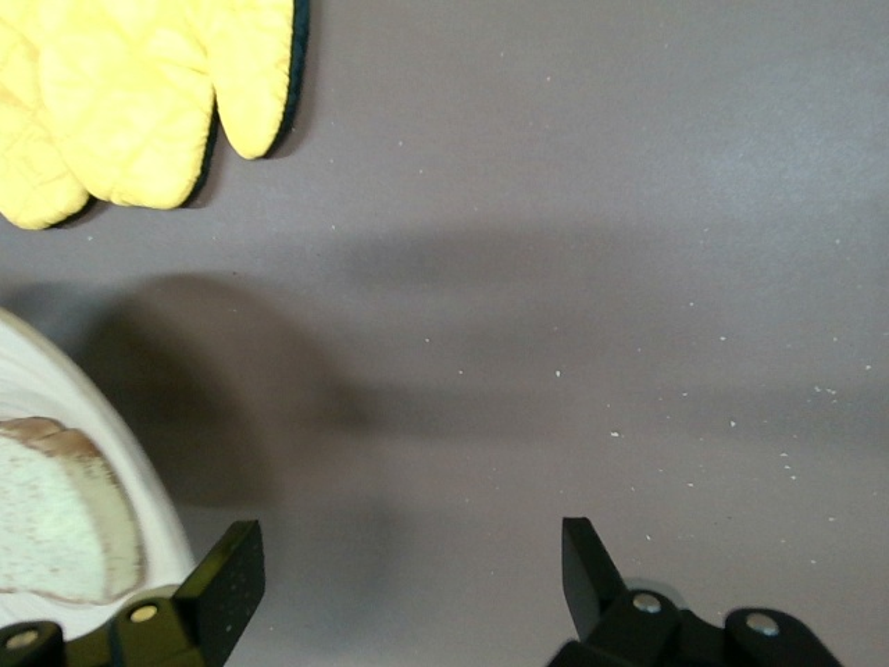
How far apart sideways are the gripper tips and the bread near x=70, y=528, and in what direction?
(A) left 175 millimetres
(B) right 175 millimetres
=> A
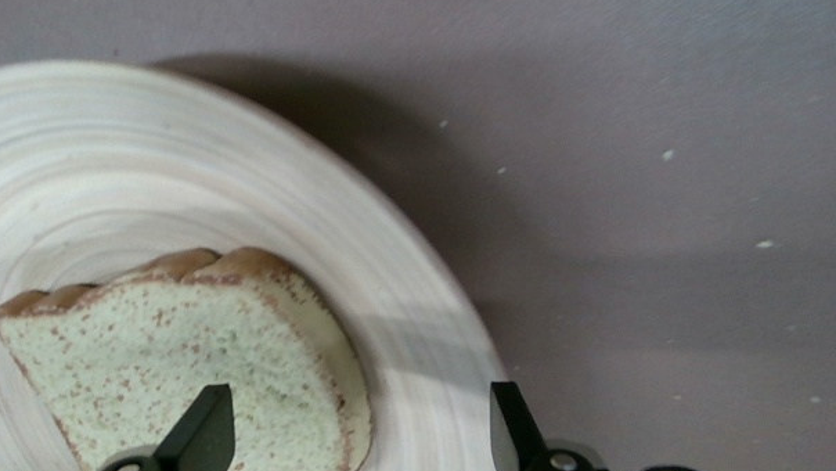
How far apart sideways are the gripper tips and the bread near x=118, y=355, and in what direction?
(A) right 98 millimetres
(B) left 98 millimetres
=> B
